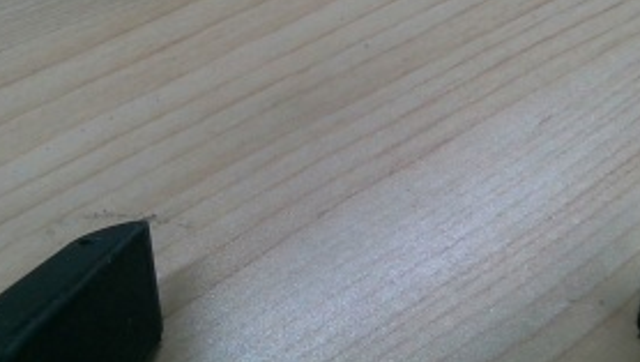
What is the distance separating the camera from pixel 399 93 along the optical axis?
11.0cm

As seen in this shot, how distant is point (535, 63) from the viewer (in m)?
0.112

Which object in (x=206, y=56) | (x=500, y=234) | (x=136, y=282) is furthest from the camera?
(x=206, y=56)

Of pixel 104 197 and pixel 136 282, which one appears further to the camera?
pixel 104 197

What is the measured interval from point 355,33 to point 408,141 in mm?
32

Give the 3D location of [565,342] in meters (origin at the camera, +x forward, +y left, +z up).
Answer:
(0.082, -0.042, -0.028)

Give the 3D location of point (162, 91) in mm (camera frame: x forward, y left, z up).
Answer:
(113, 35, 20)

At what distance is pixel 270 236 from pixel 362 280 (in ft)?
0.063

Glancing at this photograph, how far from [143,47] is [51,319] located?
0.081 m

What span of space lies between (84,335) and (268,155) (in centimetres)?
5.3

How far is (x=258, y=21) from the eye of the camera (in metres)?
0.122

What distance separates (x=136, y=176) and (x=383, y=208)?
0.164 feet

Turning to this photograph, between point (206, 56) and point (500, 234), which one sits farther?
point (206, 56)

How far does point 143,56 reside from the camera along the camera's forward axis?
0.118 m

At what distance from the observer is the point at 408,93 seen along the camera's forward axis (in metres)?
0.110

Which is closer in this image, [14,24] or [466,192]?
[466,192]

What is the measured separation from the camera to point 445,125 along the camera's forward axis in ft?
0.345

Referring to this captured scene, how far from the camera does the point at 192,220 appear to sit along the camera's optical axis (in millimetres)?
97

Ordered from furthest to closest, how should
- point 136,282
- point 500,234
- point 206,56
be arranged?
point 206,56, point 500,234, point 136,282

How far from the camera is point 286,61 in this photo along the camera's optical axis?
0.116 metres

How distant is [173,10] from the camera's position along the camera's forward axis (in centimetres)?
12.5

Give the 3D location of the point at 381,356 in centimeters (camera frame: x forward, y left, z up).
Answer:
(8.3, -1.0, -3.0)
